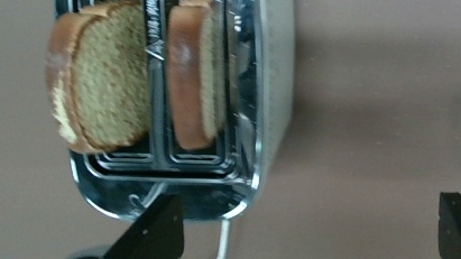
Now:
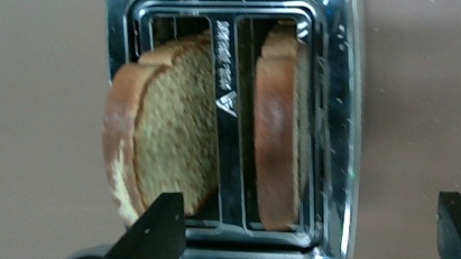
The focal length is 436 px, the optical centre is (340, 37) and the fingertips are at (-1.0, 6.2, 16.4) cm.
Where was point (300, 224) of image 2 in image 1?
[216, 154]
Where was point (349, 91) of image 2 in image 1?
[255, 38]
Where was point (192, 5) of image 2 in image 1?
out of view
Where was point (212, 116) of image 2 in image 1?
[147, 65]
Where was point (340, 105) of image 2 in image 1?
[247, 50]
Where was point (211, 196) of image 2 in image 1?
[145, 133]
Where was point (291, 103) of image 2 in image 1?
[198, 41]
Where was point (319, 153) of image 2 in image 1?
[232, 92]
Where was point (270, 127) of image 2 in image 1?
[181, 58]
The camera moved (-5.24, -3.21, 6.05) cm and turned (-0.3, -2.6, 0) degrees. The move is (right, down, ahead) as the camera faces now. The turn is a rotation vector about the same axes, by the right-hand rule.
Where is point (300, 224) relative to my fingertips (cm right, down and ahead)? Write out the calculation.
Match in image 1: (216, 154)
Lens distortion: small
With the camera's turn undone = (216, 154) rotated by (0.3, 2.6, 0) degrees = (237, 150)
Shift in y = 150 - 224 = -74 px
Pixels from centre = 150 - 37 = 113 px
Depth = (focal length · move down - pixels from centre · move ahead) / shift = (436 · (-3.21) - 113 · 6.05) / (-74) = (-1399.56 - 683.65) / (-74) = -2083.21 / (-74) = 28.2 cm
Right of the camera ≈ -2.6 cm
Down from the camera ≈ 12.2 cm
From the fingertips = (right, down, depth) - fingertips = (-2.6, 12.2, 28.2) - (-1.0, 6.2, 16.4) = (-1.6, 6.0, 11.8) cm
Is that point where the fingertips would close? no
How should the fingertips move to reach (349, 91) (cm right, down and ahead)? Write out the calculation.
Match in image 1: (255, 38)
Lens distortion: small
With the camera's turn undone = (255, 38) rotated by (0.3, 2.6, 0) degrees = (275, 36)
Shift in x = 275 - 349 = -74 px
Pixels from centre = 275 - 340 = -65 px
Depth = (focal length · move right - pixels from centre · move ahead) / shift = (436 · (-5.24) - (-65) · 6.05) / (-74) = (-2284.64 - (-393.25)) / (-74) = -1891.39 / (-74) = 25.6 cm
Right of the camera = (x - centre x) · depth / focal length = (349 - 340) · 25.6 / 436 = 0.5 cm
Down from the camera = (y - centre y) · depth / focal length = (91 - 37) · 25.6 / 436 = 3.2 cm
From the fingertips = (right, down, depth) - fingertips = (0.5, 3.2, 25.6) - (-1.0, 6.2, 16.4) = (1.5, -3.0, 9.2) cm
Is that point where the fingertips would close? no
